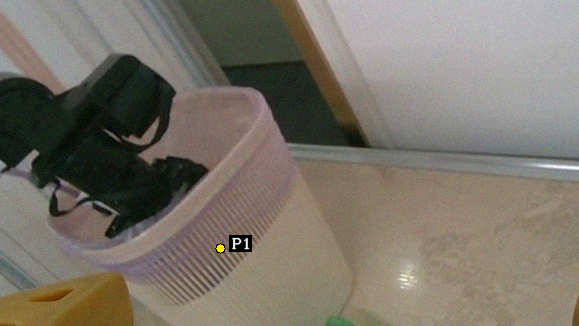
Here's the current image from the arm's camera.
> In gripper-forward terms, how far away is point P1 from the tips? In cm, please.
30.7 cm
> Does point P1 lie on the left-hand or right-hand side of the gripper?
left
